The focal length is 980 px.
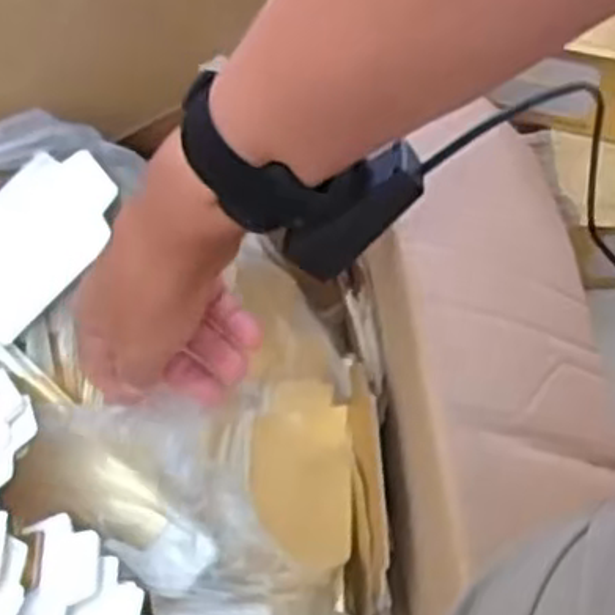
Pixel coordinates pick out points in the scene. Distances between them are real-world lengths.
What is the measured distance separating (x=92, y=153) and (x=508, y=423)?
29.7 centimetres

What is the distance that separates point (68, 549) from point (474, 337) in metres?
0.240

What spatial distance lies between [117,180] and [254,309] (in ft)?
0.357

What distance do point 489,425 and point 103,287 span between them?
7.60 inches

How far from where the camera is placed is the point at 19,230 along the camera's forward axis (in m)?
0.608

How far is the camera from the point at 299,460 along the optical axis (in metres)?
0.606

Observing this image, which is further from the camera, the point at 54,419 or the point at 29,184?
the point at 29,184

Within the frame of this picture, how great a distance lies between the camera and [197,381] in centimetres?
53.8

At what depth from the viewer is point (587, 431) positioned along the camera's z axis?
0.508 m

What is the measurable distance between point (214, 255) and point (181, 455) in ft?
0.451

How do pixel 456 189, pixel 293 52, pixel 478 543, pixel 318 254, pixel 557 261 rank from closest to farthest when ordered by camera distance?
pixel 293 52
pixel 478 543
pixel 318 254
pixel 456 189
pixel 557 261

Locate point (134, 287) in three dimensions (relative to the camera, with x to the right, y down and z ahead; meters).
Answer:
(-0.079, -0.008, 0.460)

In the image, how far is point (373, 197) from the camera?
17.14 inches

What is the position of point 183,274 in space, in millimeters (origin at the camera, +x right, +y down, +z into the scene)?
(-54, -14, 443)

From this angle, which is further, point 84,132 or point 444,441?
point 84,132

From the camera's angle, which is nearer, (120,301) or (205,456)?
(120,301)

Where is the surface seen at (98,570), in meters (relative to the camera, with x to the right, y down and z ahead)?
(-0.108, 0.136, 0.504)

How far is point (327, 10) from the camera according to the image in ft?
1.099

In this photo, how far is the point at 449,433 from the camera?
42.9 centimetres

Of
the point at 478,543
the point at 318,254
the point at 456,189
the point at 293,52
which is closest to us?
the point at 293,52

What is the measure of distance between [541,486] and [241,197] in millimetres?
196

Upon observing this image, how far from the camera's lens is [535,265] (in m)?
0.543

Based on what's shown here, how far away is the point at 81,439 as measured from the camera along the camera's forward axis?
0.534 metres
